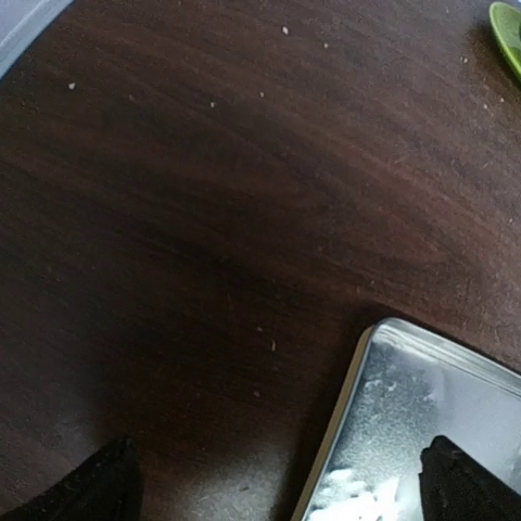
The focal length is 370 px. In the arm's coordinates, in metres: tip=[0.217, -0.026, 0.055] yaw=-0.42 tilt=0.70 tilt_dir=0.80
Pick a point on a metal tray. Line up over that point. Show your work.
Metal tray: pixel (416, 385)
Where the gripper would land: (247, 428)
Error right in the image: about 0.080 m
Error up in the image: about 0.014 m
Image right, in the arm's axes = (cos(yaw), sin(yaw)) = (cos(-0.42), sin(-0.42)) = (0.913, -0.408)
Image up, in the arm's axes = (-sin(yaw), cos(yaw)) = (0.408, 0.913)
Move = error right * image right + error up * image up = 0.080 * (0.913, -0.408) + 0.014 * (0.408, 0.913) = (0.079, -0.020) m
Goal = tip + move = (0.217, -0.026) + (0.079, -0.020) = (0.296, -0.046) m
Length of the move = sqrt(0.079^2 + (-0.020)^2) = 0.081 m
Lined up before the move (within 0.02 m)? 0.081 >= 0.02, so no
